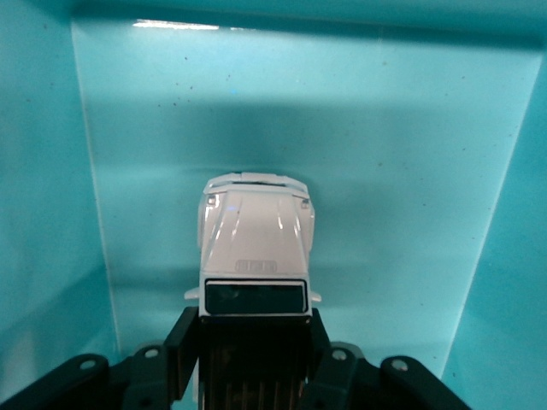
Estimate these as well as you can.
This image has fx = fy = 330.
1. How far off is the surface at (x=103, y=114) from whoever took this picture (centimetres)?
15.1 centimetres.
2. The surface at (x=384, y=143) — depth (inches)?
6.6 inches.
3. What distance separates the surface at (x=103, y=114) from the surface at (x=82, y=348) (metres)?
0.114 metres.
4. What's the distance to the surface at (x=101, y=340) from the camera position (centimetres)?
17.8 centimetres.
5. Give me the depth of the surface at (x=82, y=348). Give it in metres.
0.160 metres.
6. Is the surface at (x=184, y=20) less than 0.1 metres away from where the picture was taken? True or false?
False.
